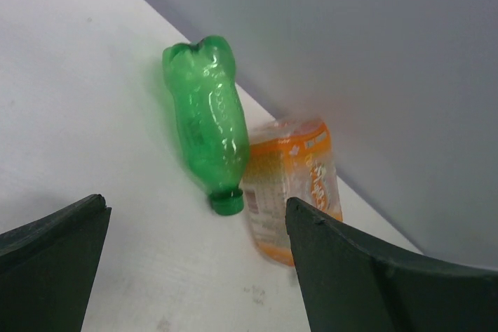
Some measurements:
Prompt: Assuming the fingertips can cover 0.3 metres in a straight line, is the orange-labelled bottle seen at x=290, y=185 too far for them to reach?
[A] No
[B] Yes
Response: A

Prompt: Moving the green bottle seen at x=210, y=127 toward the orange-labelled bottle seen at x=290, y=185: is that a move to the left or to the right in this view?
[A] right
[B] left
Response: A

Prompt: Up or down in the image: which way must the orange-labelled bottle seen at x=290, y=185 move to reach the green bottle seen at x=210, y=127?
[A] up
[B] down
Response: A

